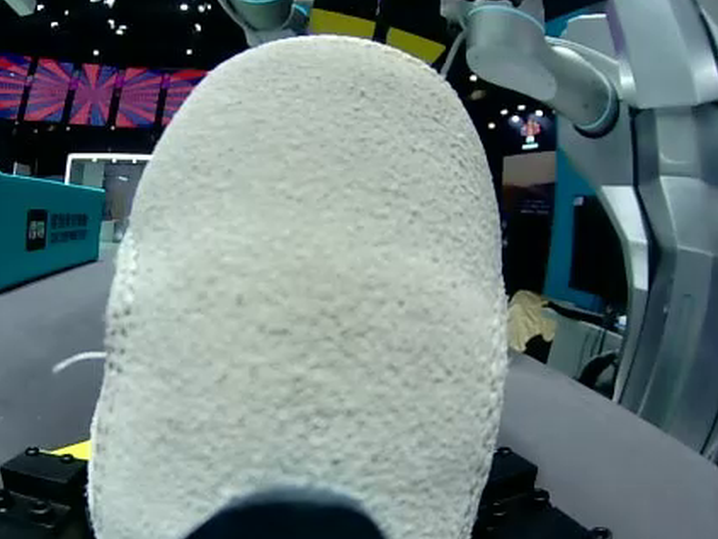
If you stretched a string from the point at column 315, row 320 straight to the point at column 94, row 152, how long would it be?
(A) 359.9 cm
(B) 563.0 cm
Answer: (B)
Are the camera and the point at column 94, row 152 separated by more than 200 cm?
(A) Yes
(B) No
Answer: (A)
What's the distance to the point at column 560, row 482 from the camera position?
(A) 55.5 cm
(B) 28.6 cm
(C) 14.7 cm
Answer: (C)
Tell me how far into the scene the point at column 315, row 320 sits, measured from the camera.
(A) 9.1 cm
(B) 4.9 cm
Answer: (B)
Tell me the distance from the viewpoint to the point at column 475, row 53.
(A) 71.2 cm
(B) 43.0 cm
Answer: (B)
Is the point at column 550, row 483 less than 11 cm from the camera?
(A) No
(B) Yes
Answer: (A)
